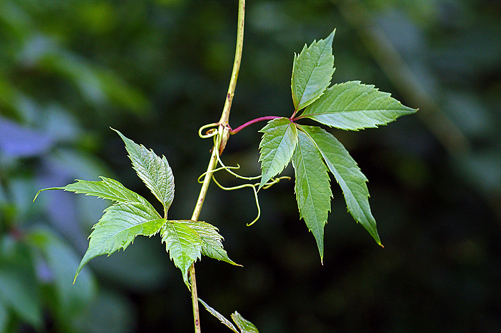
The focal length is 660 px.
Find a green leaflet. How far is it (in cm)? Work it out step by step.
Pixel: (312, 187)
Edges: (302, 132), (322, 258)
Apparent size = √((322 − 302)² + (258 − 132)²) = 128 px
Real size ≈ 6.5 cm
Depth = focal length × real size ÷ apparent size = 660 × 6.5 ÷ 128 = 33.5 cm
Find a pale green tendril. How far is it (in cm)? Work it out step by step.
Pixel: (229, 170)
Edges: (199, 129), (260, 215)
Apparent size = √((260 − 199)² + (215 − 129)²) = 105 px
Real size ≈ 5.6 cm
Depth = focal length × real size ÷ apparent size = 660 × 5.6 ÷ 105 = 35.2 cm
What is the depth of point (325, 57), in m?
0.352
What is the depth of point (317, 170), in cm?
33.8
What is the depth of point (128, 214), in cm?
31.1
